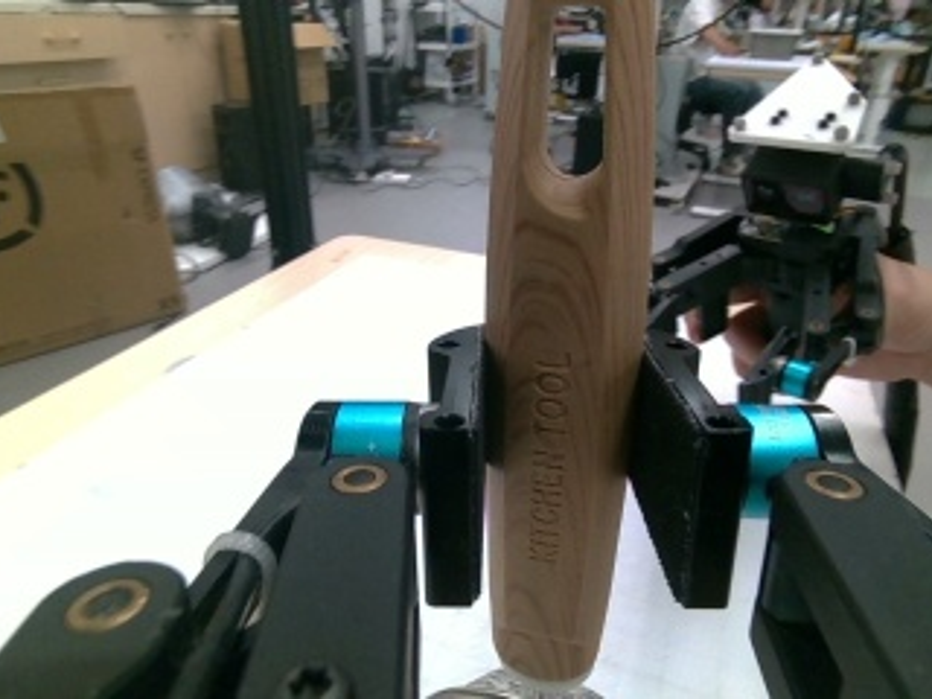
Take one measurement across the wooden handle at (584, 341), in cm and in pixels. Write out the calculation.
Real size ~ 2.3 cm
Edge pixels: (487, 337), (641, 344)
Size in pixels = sqrt((641 - 487)**2 + (344 - 337)**2) = 154 px
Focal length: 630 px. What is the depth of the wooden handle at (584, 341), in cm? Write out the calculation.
Depth = focal length * real size / size in pixels = 630 * 2.3 / 154 = 9.4 cm
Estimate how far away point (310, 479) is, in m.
0.071
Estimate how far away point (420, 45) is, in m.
4.594
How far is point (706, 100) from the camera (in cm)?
359.8
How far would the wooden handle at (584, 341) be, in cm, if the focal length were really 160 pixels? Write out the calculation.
Depth = focal length * real size / size in pixels = 160 * 2.3 / 154 = 2.4 cm
